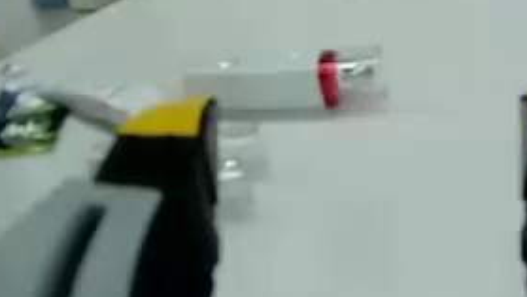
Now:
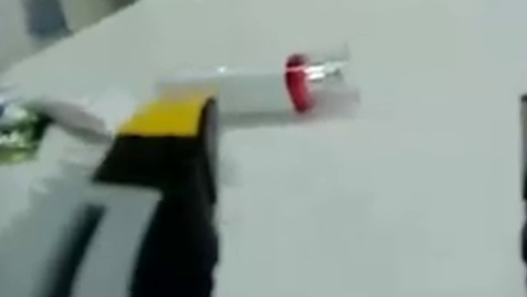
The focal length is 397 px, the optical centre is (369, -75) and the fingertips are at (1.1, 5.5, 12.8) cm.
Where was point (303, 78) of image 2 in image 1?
[331, 75]
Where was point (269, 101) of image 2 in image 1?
[285, 98]
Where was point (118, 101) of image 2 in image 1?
[141, 93]
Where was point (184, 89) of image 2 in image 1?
[203, 84]
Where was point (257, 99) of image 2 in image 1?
[272, 96]
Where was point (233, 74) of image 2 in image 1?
[248, 71]
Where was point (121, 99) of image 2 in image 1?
[145, 91]
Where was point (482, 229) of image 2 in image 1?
[487, 230]
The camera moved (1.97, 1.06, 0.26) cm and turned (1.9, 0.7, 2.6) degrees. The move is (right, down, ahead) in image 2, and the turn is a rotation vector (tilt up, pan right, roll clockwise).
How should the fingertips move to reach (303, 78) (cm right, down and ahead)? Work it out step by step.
Same point in image 1: (331, 75)
Lens distortion: too large to triangulate
Estimated depth ≈ 26.1 cm
Right of the camera ≈ -4.6 cm
Down from the camera ≈ 10.7 cm
From the fingertips = (right, down, depth) − fingertips = (-4.6, 10.7, 26.1) − (1.1, 5.5, 12.8) = (-5.7, 5.2, 13.3) cm
Between the fingers? no
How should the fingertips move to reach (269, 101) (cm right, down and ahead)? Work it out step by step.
Same point in image 1: (285, 98)
Lens distortion: too large to triangulate
Estimated depth ≈ 26.2 cm
Right of the camera ≈ -7.3 cm
Down from the camera ≈ 12.8 cm
From the fingertips = (right, down, depth) − fingertips = (-7.3, 12.8, 26.2) − (1.1, 5.5, 12.8) = (-8.4, 7.3, 13.4) cm
Between the fingers? no
